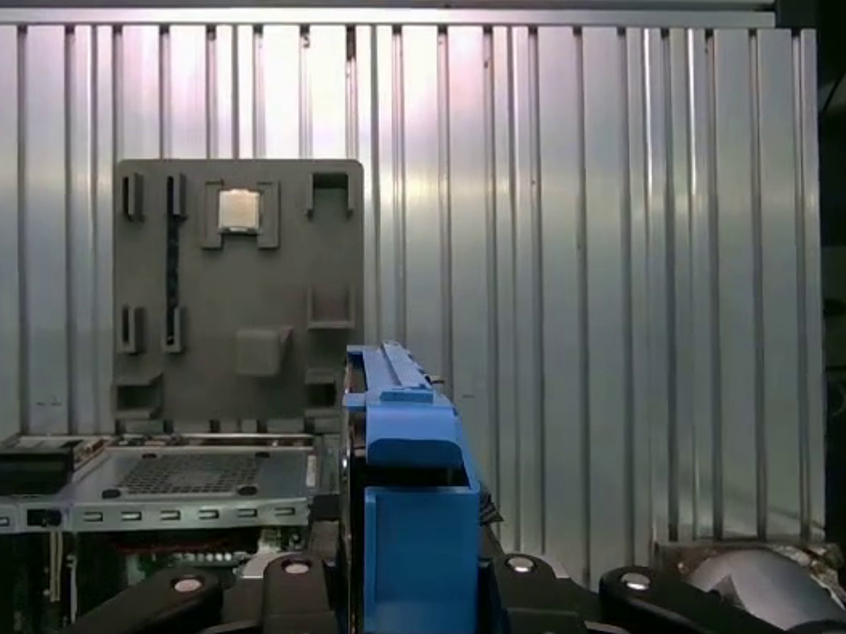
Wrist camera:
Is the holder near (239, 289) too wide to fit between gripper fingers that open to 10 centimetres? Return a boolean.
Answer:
true
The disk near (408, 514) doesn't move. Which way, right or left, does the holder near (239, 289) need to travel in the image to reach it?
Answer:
right
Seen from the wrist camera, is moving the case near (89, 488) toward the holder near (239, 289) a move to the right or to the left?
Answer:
right
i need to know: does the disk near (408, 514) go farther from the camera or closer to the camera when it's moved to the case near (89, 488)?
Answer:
farther
